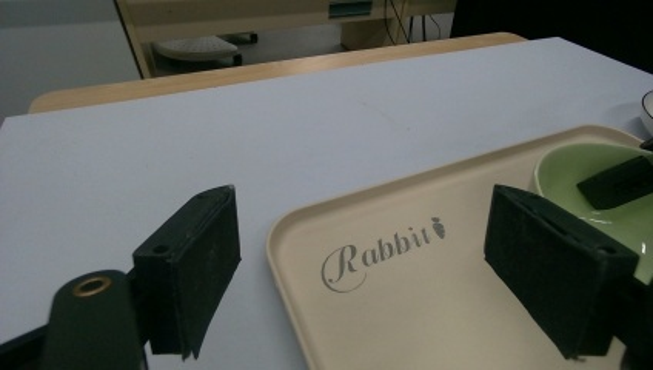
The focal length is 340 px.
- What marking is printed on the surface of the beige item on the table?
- It has the word "Rabbit" in decorative grey letters, with a small carrot-like symbol after it.
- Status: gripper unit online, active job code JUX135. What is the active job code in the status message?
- JUX135
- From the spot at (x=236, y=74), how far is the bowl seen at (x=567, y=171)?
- Roughly 40.7 centimetres
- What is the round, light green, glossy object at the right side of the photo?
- A bowl
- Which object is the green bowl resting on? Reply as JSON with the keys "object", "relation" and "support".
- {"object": "green bowl", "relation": "on", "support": "beige tray"}
